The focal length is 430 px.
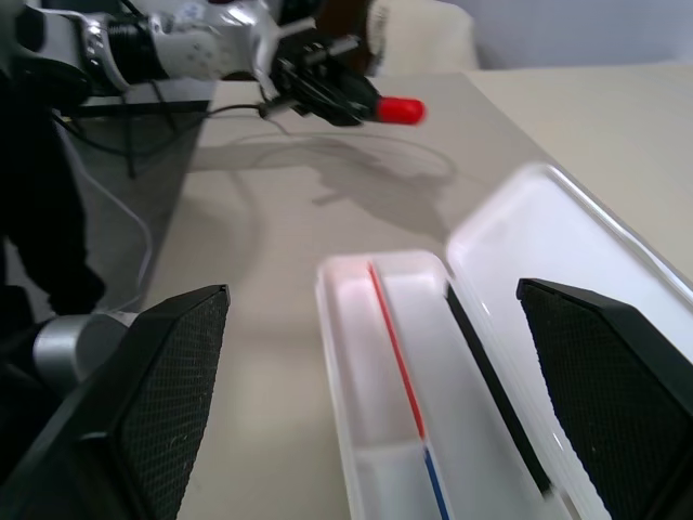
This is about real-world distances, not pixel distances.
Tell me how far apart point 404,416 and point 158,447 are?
7.33 inches

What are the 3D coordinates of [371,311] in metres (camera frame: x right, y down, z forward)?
(0.021, 0.035, 0.290)

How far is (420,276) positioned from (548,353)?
226 mm

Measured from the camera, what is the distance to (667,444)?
5.8 cm

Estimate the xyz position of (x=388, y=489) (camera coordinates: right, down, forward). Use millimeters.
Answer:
(23, 108, 200)

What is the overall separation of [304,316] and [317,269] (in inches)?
1.93

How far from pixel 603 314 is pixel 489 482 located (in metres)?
0.162

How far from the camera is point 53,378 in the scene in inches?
13.66

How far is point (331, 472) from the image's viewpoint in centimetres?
20.7

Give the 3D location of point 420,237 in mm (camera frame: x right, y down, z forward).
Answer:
(67, -18, 359)

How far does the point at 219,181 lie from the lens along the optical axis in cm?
42.3

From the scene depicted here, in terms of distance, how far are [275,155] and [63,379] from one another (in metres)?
0.288

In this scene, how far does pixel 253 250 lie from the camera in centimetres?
34.1

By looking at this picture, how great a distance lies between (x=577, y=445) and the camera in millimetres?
77

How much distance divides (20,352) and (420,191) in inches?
14.81

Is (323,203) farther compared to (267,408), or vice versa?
(323,203)

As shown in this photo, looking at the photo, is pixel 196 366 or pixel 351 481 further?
pixel 351 481

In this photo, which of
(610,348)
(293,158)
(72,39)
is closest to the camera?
(610,348)

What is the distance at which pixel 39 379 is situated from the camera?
346 millimetres

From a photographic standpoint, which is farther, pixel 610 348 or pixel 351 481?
pixel 351 481

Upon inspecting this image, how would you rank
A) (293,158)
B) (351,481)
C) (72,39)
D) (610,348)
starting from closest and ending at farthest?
(610,348) → (351,481) → (72,39) → (293,158)

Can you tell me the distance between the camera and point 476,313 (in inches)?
11.21

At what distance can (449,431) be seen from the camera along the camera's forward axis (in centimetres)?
22.1
